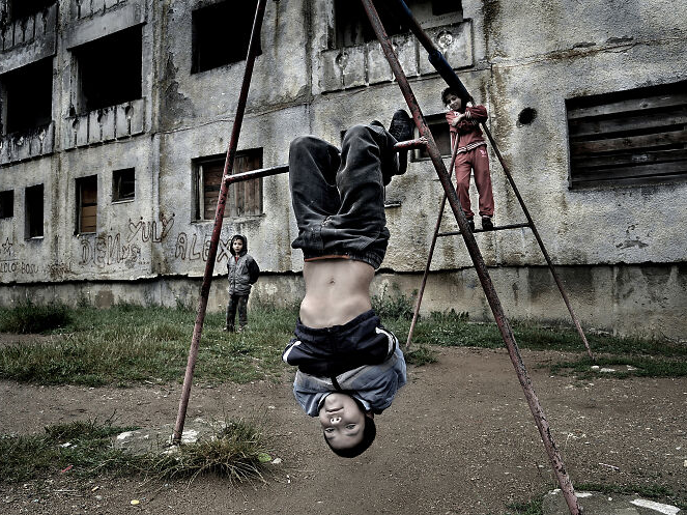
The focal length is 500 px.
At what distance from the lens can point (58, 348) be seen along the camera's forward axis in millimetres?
5264

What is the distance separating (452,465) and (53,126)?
12.5 metres

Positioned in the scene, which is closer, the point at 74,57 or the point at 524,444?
the point at 524,444

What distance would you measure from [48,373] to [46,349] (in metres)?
0.73

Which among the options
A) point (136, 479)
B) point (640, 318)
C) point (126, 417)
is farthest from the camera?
point (640, 318)

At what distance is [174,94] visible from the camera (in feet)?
33.5

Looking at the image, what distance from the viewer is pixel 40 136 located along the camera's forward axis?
12.1 m

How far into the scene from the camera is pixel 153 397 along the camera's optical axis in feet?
13.6

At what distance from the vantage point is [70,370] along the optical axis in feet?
15.2

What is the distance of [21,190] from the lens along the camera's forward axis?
12383 mm

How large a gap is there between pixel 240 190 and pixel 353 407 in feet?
25.5

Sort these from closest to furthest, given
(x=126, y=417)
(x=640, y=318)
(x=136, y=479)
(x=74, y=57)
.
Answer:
(x=136, y=479) → (x=126, y=417) → (x=640, y=318) → (x=74, y=57)

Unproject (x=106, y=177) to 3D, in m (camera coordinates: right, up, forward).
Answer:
(-5.23, 1.76, 10.97)

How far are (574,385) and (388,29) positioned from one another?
7377 millimetres

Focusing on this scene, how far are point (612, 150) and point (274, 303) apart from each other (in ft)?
19.4

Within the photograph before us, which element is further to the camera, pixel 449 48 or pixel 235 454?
pixel 449 48

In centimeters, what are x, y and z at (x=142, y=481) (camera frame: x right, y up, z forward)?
(-110, -123, 273)

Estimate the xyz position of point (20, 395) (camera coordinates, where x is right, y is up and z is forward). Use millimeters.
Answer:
(-2668, -1138, 4116)

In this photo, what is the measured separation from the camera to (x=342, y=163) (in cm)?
249

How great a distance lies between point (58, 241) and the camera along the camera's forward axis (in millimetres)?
11643

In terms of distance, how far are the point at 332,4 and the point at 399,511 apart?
8569 millimetres

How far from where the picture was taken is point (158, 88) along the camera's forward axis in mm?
10397

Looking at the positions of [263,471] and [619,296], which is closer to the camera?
[263,471]
